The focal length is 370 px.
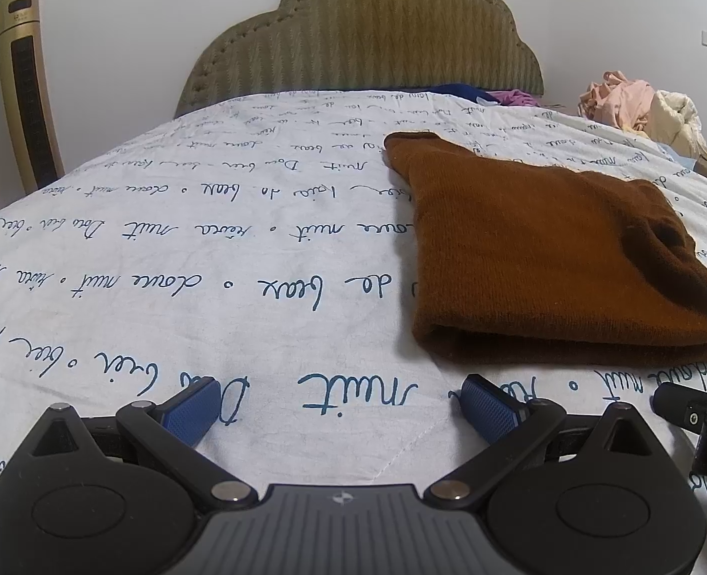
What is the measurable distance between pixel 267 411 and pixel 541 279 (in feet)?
0.427

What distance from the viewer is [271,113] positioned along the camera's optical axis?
55.6 centimetres

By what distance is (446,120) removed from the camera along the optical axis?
560 mm

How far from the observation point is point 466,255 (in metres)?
0.165

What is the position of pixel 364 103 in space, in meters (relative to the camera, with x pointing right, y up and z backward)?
(0.022, 0.334, -0.619)

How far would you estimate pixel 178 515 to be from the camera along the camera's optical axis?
0.161 feet

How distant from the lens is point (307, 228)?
0.250 meters

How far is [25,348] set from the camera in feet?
0.465

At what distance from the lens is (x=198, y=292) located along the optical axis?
0.622 ft

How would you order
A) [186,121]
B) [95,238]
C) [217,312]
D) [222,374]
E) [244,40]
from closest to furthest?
[222,374]
[217,312]
[95,238]
[186,121]
[244,40]

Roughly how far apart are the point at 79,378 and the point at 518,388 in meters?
0.197

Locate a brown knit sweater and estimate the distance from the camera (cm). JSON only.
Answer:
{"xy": [546, 253], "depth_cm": 16.9}

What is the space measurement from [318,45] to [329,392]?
53.70 inches

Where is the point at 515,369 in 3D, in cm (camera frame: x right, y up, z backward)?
(7.2, -3.6, -15.2)

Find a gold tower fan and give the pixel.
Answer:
(26, 88)

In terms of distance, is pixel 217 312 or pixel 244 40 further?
pixel 244 40

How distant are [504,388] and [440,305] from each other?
46 millimetres

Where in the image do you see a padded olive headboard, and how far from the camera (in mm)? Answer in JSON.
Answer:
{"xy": [361, 38], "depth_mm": 1209}

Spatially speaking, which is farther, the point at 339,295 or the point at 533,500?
the point at 339,295

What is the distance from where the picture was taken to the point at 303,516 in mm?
54
